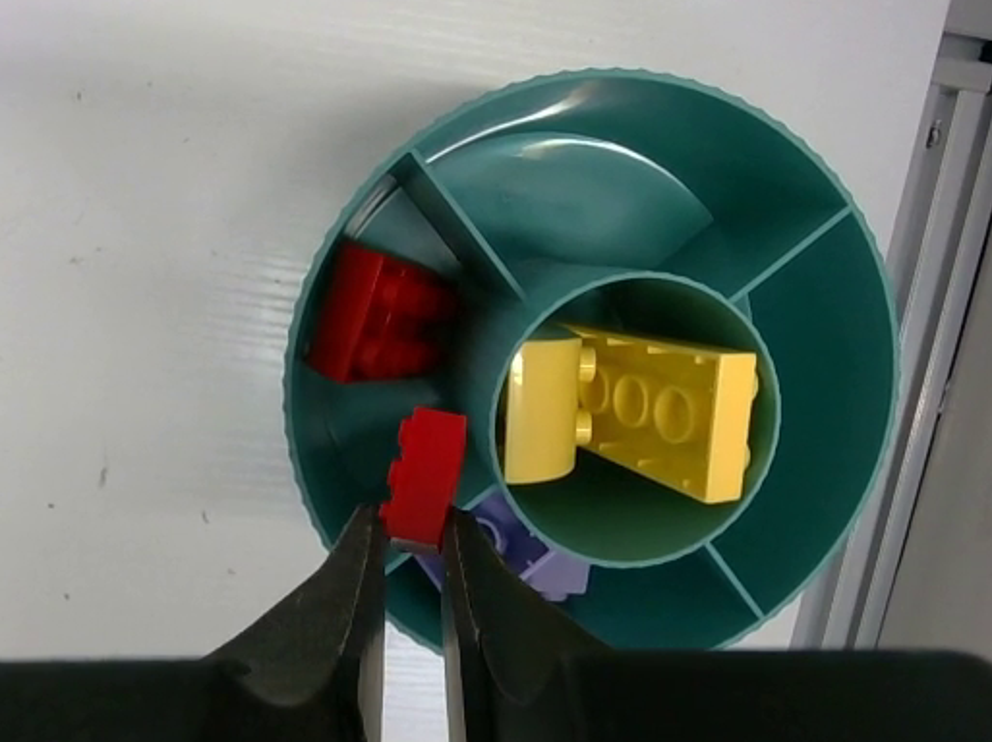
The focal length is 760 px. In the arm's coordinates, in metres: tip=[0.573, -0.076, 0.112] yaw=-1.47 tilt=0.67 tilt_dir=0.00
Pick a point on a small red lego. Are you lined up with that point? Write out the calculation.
Small red lego: pixel (385, 304)
Where the gripper would land if lowered straight down: (413, 519)
Offset right in the picture ≈ -0.003 m
Offset up in the picture ≈ 0.040 m
Picture right, in the arm's axes = (cos(yaw), sin(yaw)) = (cos(-1.47), sin(-1.47)) = (0.101, -0.995)
Picture up, in the arm's axes = (-sin(yaw), cos(yaw)) = (0.995, 0.101)
Move = offset right · picture right + offset up · picture up = -0.003 · (0.101, -0.995) + 0.040 · (0.995, 0.101) = (0.039, 0.007) m
New position = tip + move = (0.573, -0.076) + (0.039, 0.007) = (0.612, -0.069) m
Distance to move = √(0.039² + 0.007²) = 0.040 m
Lined up (within 0.02 m)? 0.040 ≥ 0.02, so no
